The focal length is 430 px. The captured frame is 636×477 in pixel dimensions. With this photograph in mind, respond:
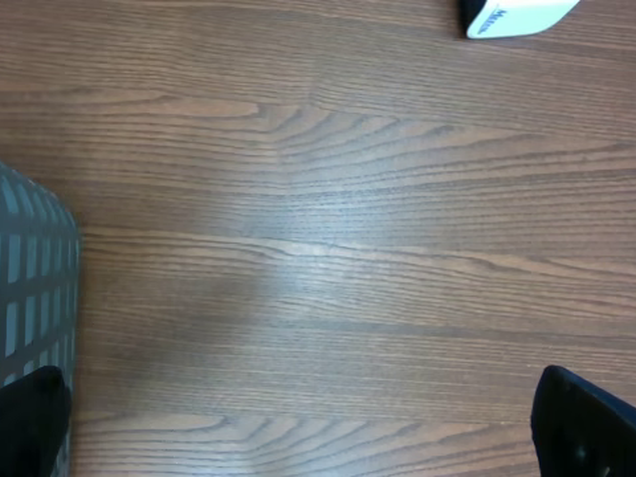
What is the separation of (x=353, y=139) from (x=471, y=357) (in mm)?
235

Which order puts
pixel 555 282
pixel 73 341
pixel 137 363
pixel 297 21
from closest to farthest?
pixel 73 341 < pixel 137 363 < pixel 297 21 < pixel 555 282

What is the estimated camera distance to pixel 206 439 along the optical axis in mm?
379

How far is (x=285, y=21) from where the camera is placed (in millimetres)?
397

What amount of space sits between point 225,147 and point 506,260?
0.946 feet

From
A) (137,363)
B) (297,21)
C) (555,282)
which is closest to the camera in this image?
(137,363)

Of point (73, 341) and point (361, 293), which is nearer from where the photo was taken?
point (73, 341)

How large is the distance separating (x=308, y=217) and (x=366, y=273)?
0.075 m

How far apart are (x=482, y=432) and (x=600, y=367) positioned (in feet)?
0.447

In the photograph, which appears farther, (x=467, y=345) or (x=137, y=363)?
(x=467, y=345)

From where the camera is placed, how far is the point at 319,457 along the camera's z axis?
39.8 centimetres

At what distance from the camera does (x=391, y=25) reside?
0.415 metres

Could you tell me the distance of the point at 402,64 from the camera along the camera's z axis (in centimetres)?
41.7

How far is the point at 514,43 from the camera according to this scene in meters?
0.438

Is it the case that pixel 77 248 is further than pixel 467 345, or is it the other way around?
pixel 467 345

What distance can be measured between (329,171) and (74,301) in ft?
0.817

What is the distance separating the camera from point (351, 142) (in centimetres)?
40.6

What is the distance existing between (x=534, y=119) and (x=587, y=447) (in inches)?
16.60

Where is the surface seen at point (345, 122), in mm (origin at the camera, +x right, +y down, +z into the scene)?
(24, -108, 406)

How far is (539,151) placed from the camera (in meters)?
0.441

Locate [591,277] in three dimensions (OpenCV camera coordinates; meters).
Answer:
(0.269, 0.039, 0.448)

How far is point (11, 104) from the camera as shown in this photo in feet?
1.154

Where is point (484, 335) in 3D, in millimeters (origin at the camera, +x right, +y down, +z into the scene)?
(158, 94, 427)
